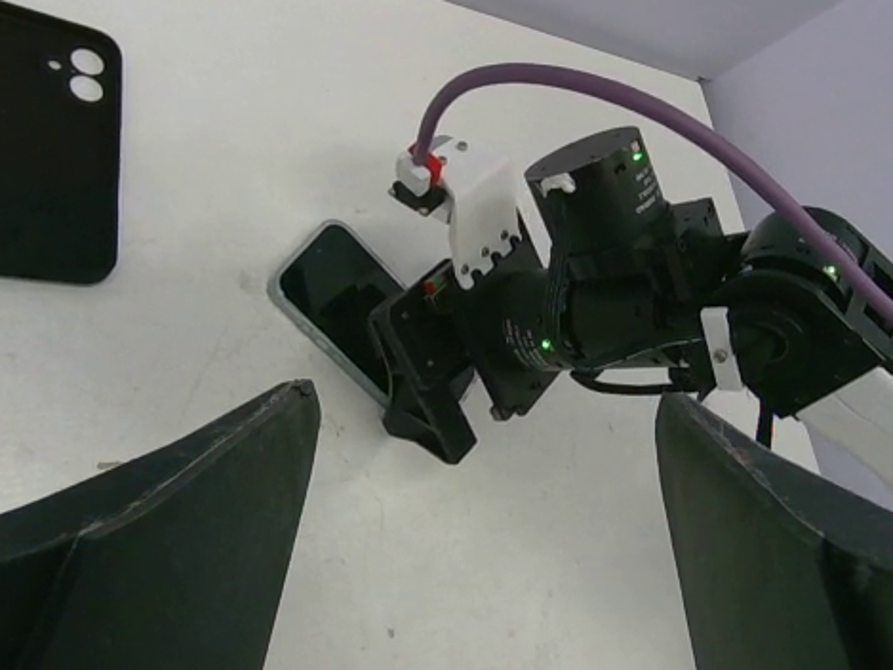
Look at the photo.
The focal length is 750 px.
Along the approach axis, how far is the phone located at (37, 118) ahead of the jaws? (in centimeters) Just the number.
24.4
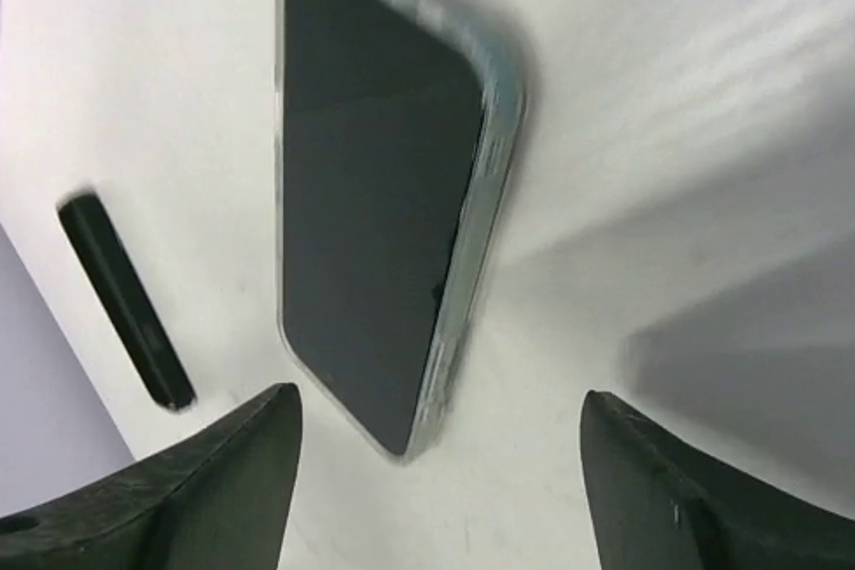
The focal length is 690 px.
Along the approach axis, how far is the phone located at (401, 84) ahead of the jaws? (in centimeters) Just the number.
5.7
